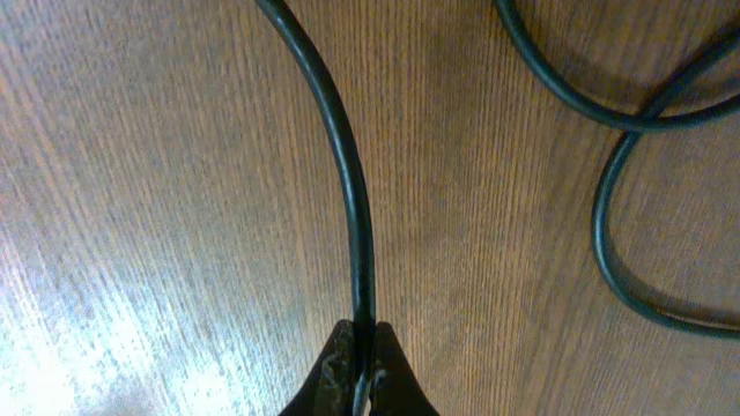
(1) Tell me how far into the scene the spot at pixel [696, 331] sits, measured from the camera.
(a) 17.6 cm
(b) 10.3 cm
Solution: a
(2) Estimate, in the real 3D scene, the distance from the spot at pixel [693, 270] to the spot at pixel [380, 242].
(a) 26.1 cm
(b) 14.5 cm
Solution: b
(3) Which of the spot at pixel [656, 362] or the spot at pixel [500, 47] is the shorter distance from the camera?
(a) the spot at pixel [500, 47]
(b) the spot at pixel [656, 362]
Solution: a
